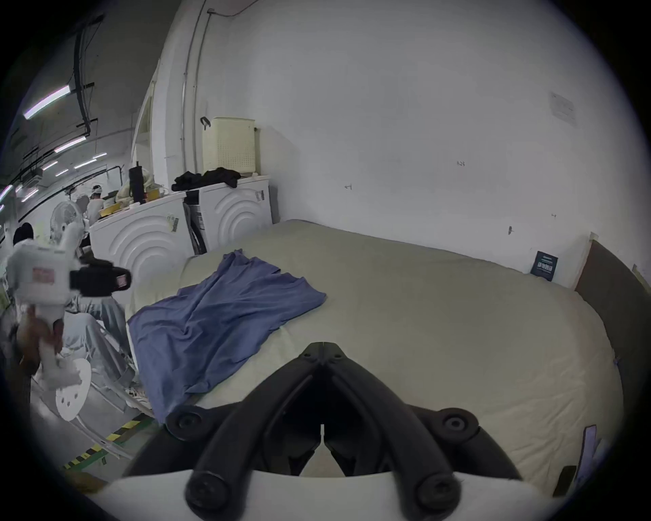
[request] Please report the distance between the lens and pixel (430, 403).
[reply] 25.9cm
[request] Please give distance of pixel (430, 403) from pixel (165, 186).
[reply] 217.8cm
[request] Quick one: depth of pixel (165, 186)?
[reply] 128.7cm
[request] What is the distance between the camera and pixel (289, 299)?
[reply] 54.1cm
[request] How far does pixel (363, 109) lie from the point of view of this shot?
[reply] 86.7cm
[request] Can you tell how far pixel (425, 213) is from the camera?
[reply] 93.4cm
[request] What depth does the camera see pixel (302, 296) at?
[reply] 55.4cm
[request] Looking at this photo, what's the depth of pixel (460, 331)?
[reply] 40.5cm
